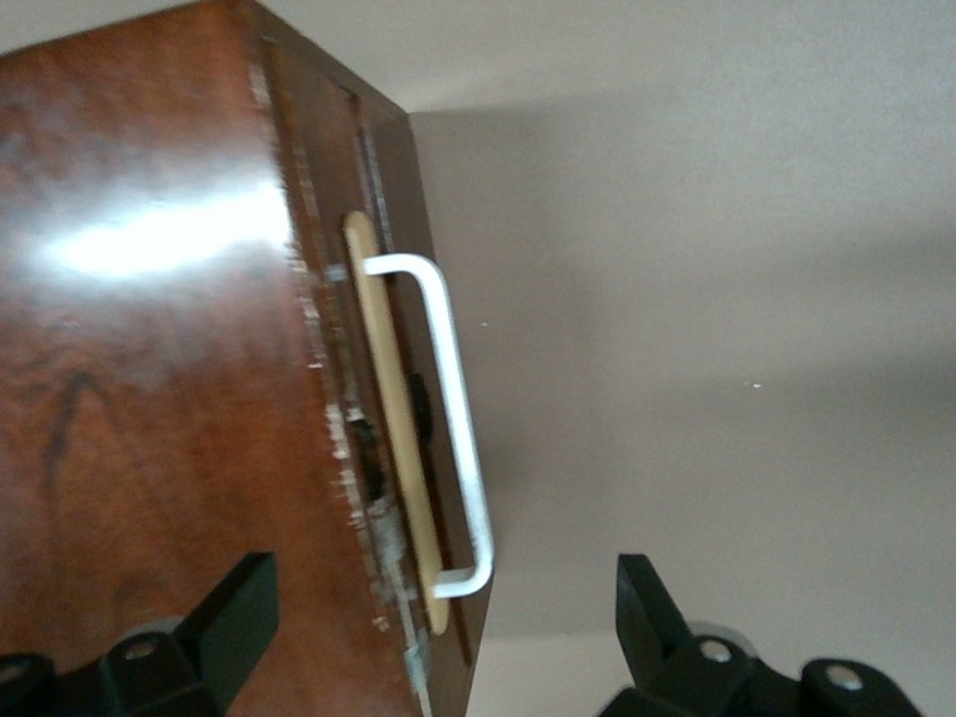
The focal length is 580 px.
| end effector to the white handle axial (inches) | 4 |
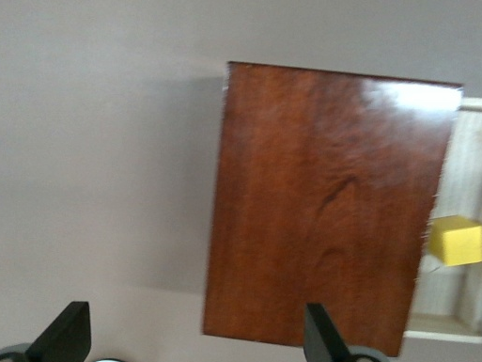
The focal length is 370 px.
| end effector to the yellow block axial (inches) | 12 |
